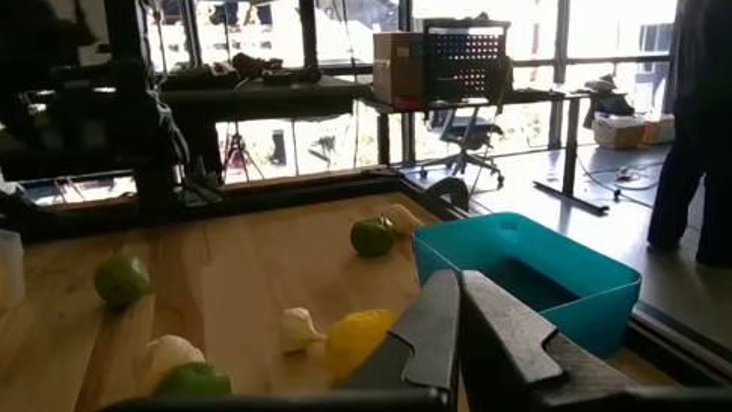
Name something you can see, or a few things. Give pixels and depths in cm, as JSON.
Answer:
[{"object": "person", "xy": [719, 101], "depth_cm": 184.8}]

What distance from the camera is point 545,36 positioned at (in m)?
3.950

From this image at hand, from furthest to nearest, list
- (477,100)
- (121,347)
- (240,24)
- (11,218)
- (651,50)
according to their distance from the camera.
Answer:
(651,50)
(240,24)
(477,100)
(11,218)
(121,347)

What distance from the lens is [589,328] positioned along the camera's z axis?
34.4 centimetres

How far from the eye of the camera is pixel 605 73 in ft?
13.954

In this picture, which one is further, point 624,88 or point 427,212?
point 624,88

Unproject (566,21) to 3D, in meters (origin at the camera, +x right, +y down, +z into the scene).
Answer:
(1.699, -1.558, 3.975)

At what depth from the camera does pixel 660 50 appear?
431.3cm

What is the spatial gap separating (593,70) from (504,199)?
1819 millimetres

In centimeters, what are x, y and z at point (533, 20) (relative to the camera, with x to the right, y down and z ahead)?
(137.5, -152.1, 388.1)

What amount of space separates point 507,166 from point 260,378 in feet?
12.381

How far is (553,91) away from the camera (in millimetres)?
2647

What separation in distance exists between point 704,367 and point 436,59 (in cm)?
226.4

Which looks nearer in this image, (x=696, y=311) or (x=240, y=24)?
(x=696, y=311)

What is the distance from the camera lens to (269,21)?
3.249 metres

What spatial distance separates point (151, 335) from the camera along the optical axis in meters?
0.451

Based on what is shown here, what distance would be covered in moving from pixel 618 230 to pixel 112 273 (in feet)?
9.436

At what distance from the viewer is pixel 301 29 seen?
4.889 ft
